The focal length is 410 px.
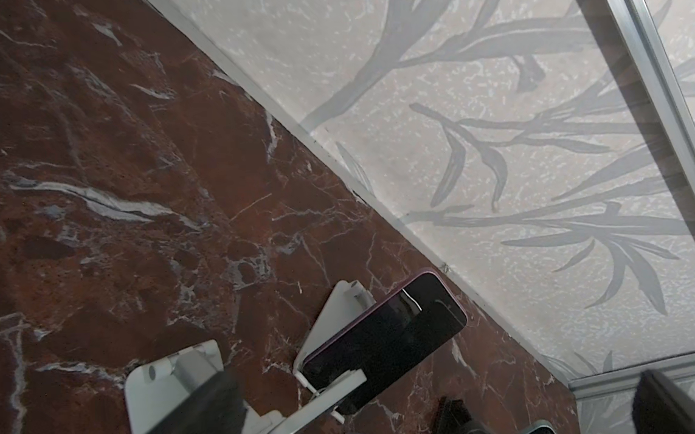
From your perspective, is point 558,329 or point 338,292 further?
point 558,329

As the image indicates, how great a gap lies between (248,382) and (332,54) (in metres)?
0.33

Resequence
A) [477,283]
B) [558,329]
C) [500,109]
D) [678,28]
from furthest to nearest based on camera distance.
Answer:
[558,329] → [477,283] → [500,109] → [678,28]

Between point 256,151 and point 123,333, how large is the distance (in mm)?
203

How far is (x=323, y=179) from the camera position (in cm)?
53.2

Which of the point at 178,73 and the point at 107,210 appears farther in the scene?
the point at 178,73

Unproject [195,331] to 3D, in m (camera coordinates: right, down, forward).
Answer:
(-0.114, 0.082, 0.376)

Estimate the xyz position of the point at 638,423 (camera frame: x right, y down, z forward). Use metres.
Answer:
(0.065, 0.044, 0.086)

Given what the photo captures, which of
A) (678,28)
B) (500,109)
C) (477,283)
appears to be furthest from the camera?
(477,283)

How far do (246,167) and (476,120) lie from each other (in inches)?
10.85

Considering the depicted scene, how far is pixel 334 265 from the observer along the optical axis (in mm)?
499

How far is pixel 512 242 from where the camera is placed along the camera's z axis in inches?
25.00

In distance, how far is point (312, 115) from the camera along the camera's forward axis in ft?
1.81

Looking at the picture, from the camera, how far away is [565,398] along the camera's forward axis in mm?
809

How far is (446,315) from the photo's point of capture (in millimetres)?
378

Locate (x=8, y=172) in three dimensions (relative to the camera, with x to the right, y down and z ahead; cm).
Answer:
(-21.9, -3.2, 32.9)

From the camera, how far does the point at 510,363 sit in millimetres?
702

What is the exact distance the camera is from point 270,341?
0.42 m

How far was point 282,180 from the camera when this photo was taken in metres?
0.49

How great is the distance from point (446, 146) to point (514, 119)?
98 millimetres

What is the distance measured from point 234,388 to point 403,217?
55.4 cm

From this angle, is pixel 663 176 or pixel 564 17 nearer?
pixel 564 17

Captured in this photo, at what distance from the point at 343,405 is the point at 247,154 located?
25.3 cm
